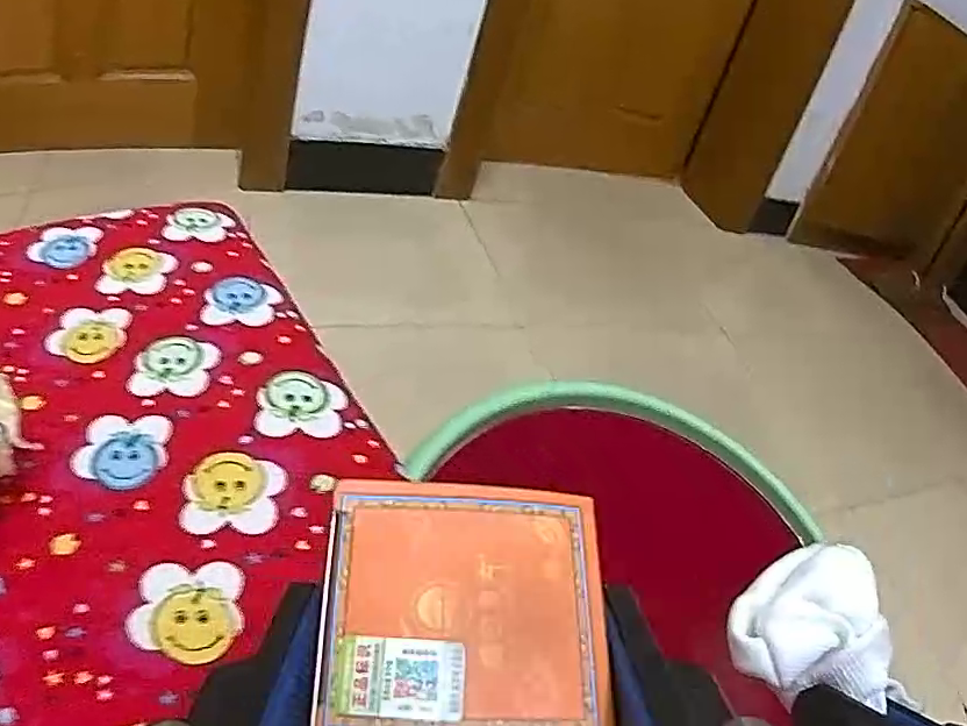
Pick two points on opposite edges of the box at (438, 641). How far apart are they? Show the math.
Real span: about 4.2 cm
Edges: (323, 636), (606, 650)
Span in pixels = sqrt((606 - 323)^2 + (650 - 636)^2) = 283 px
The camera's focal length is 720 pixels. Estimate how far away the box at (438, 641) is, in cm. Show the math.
Depth = focal length * real span / span in pixels = 720 * 4.2 / 283 = 10.7 cm
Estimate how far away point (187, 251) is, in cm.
33.5
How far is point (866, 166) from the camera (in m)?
1.861
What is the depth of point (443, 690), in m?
0.097
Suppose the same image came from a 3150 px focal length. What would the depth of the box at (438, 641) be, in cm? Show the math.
Depth = focal length * real span / span in pixels = 3150 * 4.2 / 283 = 46.7 cm
